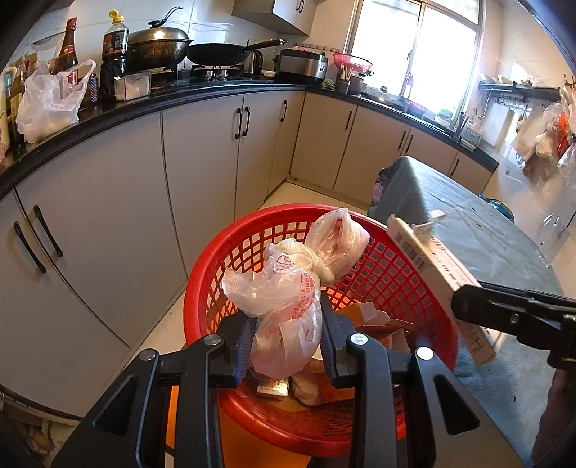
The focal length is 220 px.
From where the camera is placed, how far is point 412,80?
111.3 cm

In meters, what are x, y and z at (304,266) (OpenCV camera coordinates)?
(0.009, 0.014, 0.115)

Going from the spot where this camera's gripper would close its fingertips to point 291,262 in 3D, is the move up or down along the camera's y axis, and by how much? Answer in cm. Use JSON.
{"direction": "up", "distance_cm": 2.4}

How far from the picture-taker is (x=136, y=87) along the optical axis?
0.331 metres

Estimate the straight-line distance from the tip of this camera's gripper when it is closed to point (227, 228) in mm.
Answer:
74

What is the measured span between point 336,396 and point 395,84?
2083 mm

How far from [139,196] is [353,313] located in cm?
54.6

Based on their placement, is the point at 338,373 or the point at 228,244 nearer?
the point at 338,373

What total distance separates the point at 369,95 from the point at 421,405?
2.055 metres

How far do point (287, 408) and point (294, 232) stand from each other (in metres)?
0.212

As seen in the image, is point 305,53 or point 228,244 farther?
point 305,53

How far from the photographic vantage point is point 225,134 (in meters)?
0.711

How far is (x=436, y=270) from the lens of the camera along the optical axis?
105 millimetres

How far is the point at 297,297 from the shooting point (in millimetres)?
93

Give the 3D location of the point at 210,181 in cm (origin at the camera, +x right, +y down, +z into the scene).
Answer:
(-27.9, -21.3, 76.0)

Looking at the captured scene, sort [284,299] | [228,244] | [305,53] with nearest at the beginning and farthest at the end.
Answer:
1. [284,299]
2. [228,244]
3. [305,53]

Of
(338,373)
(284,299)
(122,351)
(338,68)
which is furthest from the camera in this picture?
(338,68)

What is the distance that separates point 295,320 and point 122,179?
516 mm

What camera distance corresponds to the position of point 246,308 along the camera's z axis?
3.58 inches

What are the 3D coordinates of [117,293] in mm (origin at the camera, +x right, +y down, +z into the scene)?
(-480, 154, 478)

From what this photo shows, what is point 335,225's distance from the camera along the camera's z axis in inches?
4.95

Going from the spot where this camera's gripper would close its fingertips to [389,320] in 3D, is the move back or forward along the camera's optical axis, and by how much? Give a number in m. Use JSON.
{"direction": "forward", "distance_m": 0.034}

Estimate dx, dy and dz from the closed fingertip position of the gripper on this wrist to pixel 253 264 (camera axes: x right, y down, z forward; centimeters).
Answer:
(-3.1, -1.1, 7.9)

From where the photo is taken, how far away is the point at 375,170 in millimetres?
1381

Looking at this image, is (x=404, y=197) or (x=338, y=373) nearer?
(x=338, y=373)

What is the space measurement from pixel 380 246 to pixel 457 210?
10.14 inches

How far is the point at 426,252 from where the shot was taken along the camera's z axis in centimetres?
11.5
